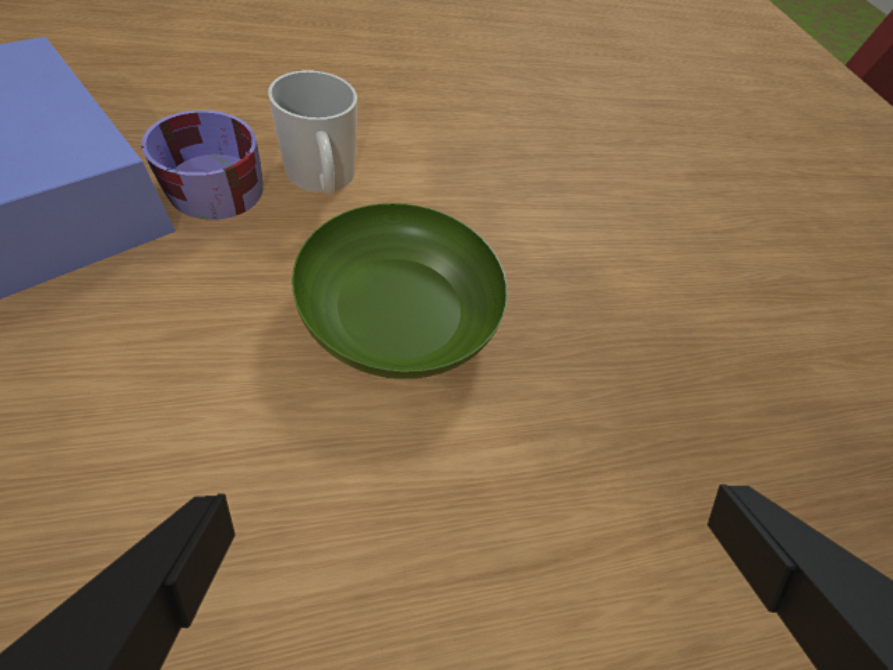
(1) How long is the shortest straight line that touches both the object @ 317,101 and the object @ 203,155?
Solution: 18 millimetres
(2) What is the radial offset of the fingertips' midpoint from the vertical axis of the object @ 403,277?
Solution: 197 millimetres
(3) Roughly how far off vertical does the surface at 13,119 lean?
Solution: 90 deg
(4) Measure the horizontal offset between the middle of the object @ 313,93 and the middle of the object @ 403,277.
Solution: 184 millimetres
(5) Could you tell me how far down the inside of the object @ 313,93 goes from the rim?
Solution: 72 millimetres
